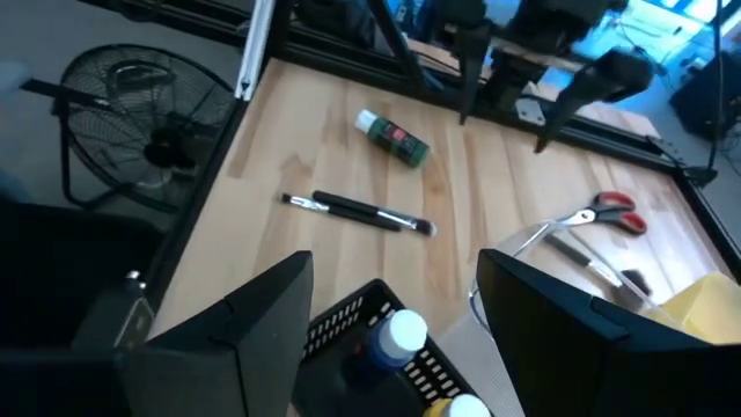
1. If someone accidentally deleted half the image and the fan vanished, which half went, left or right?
left
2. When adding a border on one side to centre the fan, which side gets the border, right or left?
left
